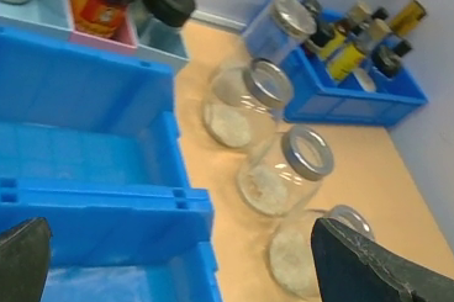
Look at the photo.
Would you be wrong to say the blue bin @ (43, 112) is in neither the centre nor the right of the picture?
a: no
b: yes
Answer: a: no
If this image were displayed normally, would the blue bin @ (43, 112) show up on the right or left half?
a: right
b: left
Answer: b: left
